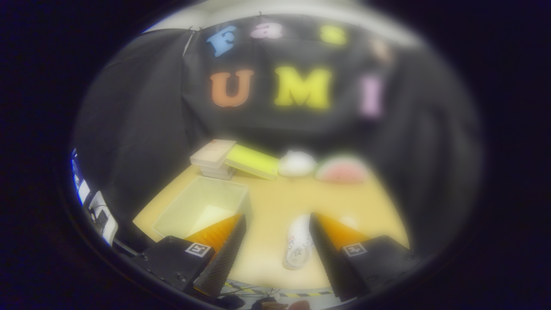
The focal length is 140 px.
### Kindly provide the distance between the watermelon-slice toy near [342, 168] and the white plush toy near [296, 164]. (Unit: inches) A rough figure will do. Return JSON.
{"result_in": 9}

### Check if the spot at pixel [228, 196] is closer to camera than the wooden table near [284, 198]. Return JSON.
{"result": true}

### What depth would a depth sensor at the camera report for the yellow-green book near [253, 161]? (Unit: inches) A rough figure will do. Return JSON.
{"result_in": 26}

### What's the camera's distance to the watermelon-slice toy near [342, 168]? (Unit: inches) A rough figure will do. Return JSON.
{"result_in": 24}

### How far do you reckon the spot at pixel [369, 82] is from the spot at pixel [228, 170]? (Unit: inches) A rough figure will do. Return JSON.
{"result_in": 43}

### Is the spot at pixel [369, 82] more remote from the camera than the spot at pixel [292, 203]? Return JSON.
{"result": true}

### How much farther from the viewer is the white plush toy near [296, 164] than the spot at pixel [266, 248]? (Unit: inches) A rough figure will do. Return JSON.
{"result_in": 13}

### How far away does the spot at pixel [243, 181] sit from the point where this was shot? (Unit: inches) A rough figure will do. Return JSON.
{"result_in": 26}

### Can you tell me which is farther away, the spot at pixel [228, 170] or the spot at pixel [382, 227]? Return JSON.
{"result": "spot at pixel [228, 170]"}

